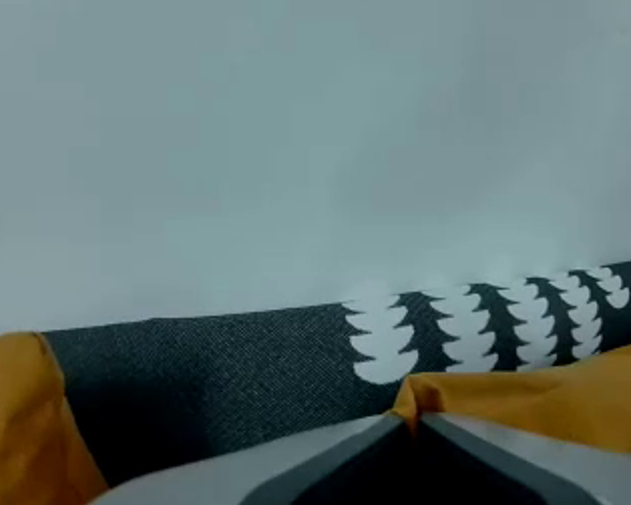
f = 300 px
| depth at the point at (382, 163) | 19.1 cm |
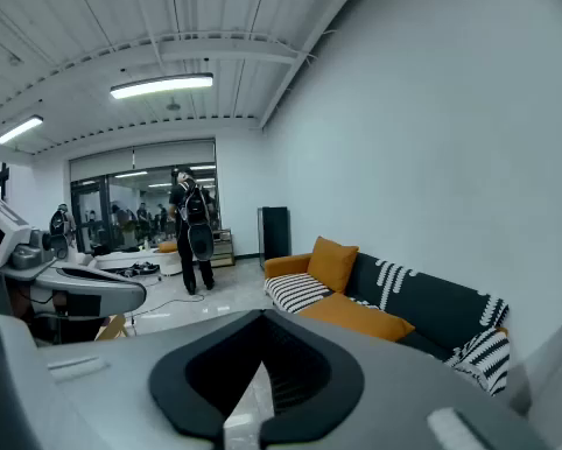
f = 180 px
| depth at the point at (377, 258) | 121.7 cm |
